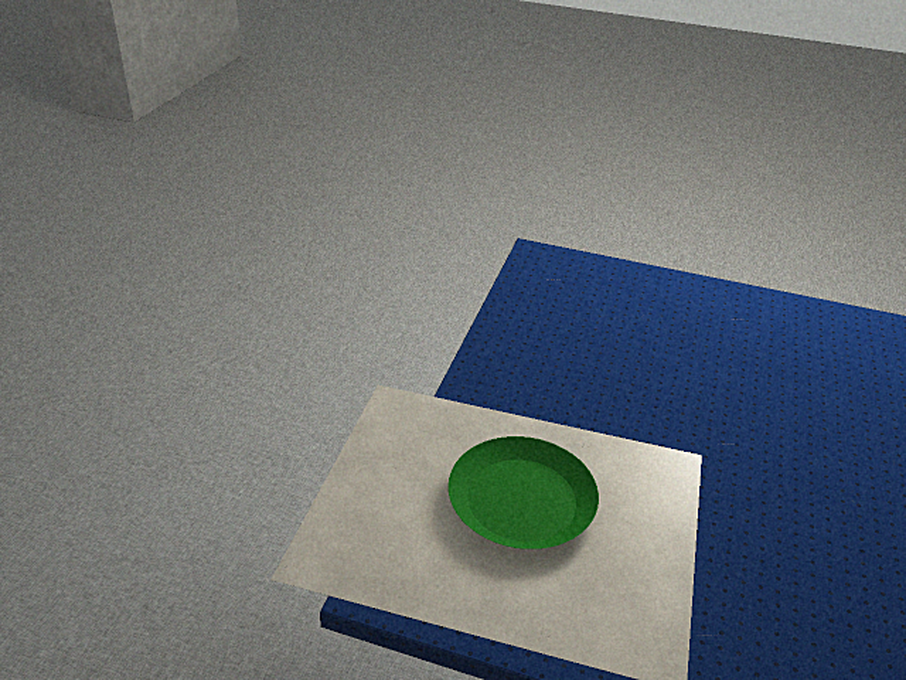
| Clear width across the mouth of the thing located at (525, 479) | 17.5 cm |
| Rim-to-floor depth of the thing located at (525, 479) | 1.7 cm |
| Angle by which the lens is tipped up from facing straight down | 53° |
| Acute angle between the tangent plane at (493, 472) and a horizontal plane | 1° |
